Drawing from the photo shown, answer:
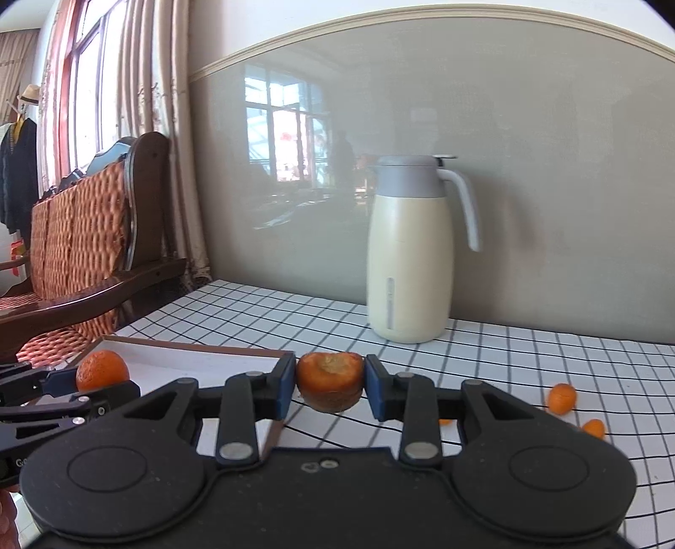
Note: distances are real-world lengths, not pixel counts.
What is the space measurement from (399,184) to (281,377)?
0.356 m

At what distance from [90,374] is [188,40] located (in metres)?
0.883

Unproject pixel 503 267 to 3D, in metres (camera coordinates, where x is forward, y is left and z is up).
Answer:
(0.488, -0.299, 0.033)

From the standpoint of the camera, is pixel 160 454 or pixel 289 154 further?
pixel 289 154

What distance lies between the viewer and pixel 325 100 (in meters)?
0.533

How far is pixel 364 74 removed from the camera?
1.578 ft

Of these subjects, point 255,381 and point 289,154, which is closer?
point 255,381

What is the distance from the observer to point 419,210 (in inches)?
15.69

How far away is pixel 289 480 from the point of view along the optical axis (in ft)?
0.162

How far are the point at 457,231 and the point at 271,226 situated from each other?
1.296ft

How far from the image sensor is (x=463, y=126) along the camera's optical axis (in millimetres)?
441

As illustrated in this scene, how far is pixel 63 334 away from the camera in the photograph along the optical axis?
0.818 m

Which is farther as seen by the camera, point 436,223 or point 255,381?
point 436,223

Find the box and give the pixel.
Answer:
[198, 359]

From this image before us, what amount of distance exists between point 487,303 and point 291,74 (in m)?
0.591

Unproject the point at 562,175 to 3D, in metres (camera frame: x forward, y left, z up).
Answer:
(0.387, -0.378, 0.181)

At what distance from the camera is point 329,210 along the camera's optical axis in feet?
2.002

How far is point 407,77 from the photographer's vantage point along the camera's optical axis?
45.1 centimetres
